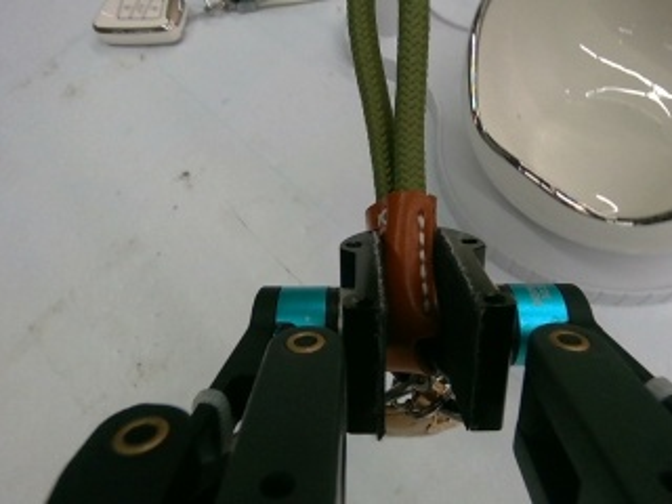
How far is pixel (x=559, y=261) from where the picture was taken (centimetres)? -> 20.3 centimetres
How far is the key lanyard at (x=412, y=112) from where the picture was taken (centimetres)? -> 8.6 centimetres
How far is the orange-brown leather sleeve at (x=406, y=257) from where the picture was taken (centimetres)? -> 8.5 centimetres
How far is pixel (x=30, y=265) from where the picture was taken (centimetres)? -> 27.6 centimetres
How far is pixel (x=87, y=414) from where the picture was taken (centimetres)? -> 23.3 centimetres
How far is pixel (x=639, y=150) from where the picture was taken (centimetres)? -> 21.1 centimetres
